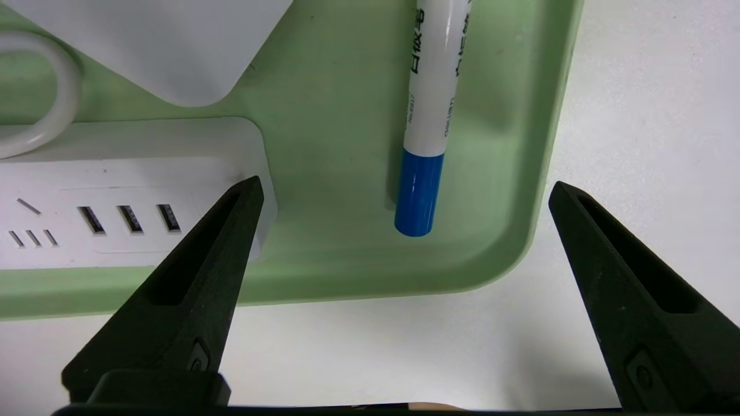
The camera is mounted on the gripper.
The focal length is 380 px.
Question: Find which of the spot at pixel (x=306, y=242) and the spot at pixel (x=147, y=352) lies farther from the camera. Answer in a sentence.
Answer: The spot at pixel (x=306, y=242) is deeper.

Question: Which object lies further away from the lens, the spot at pixel (x=491, y=255) or the spot at pixel (x=188, y=218)? Tell me briefly.
Answer: Probably the spot at pixel (x=491, y=255).

Question: What's the camera depth reading for the spot at pixel (x=410, y=167)? Answer in a sentence.
Answer: It's 0.14 m away.

